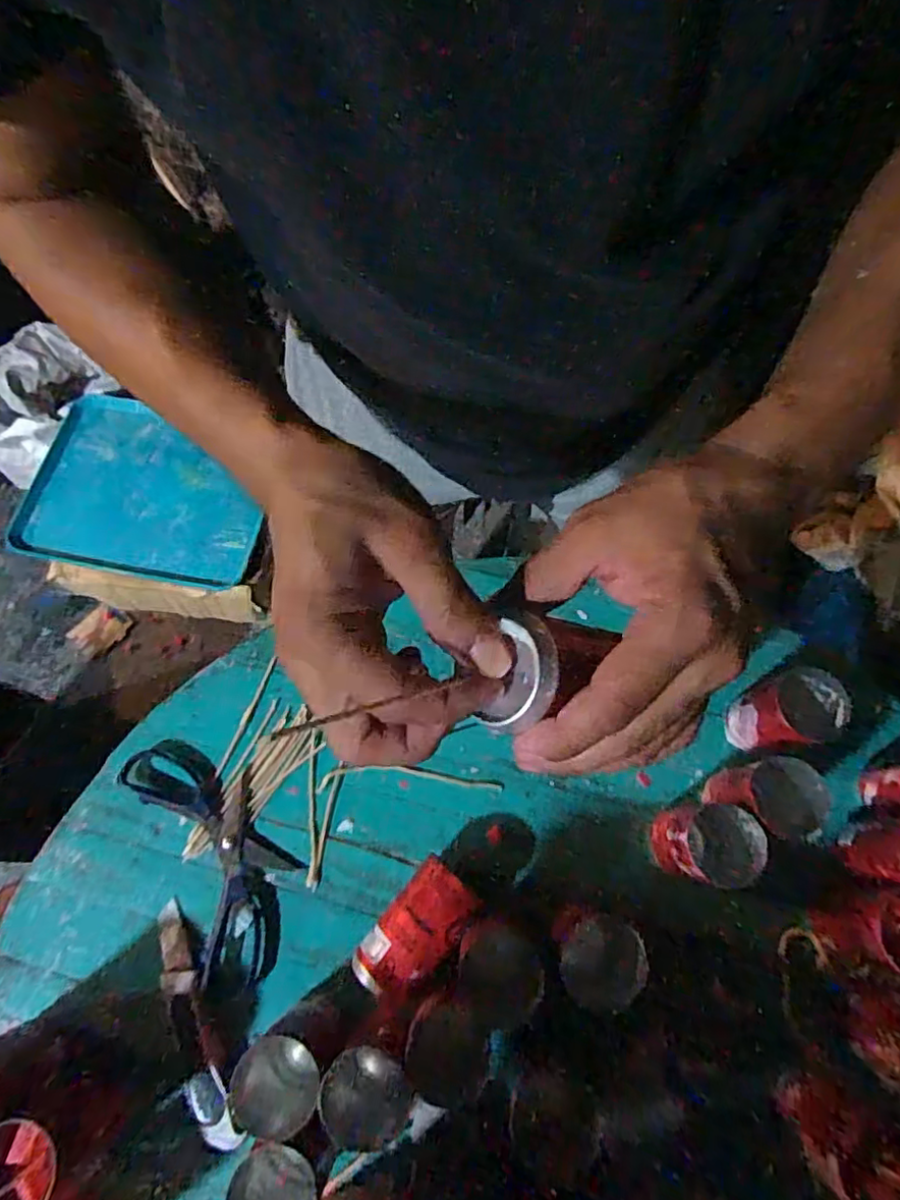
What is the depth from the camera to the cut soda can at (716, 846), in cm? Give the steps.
Edge pixels: (649, 846), (768, 846)
Real size parallel to the image plane ≈ 8.5 cm
Apparent size = 768 − 649 = 119 px
Focal length ≈ 630 px
Distance from the camera = focal length × real size ÷ apparent size = 630 × 8.5 ÷ 119 = 45.0 cm
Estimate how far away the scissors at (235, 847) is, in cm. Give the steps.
Edge pixels: (169, 738), (263, 982)
Real size parallel to the image plane ≈ 21.0 cm
Apparent size = √((263 − 169)² + (982 − 738)²) = 261 px
Distance from the camera = focal length × real size ÷ apparent size = 630 × 21.0 ÷ 261 = 50.7 cm
